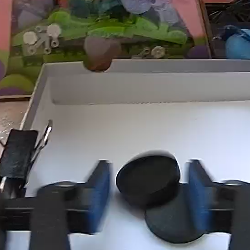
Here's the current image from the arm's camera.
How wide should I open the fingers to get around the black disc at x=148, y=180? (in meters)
around 0.033 meters
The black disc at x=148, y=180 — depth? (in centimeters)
around 16.9 centimeters
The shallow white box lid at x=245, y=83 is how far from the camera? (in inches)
around 9.5 inches
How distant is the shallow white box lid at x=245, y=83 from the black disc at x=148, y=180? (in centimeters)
around 11.4 centimeters
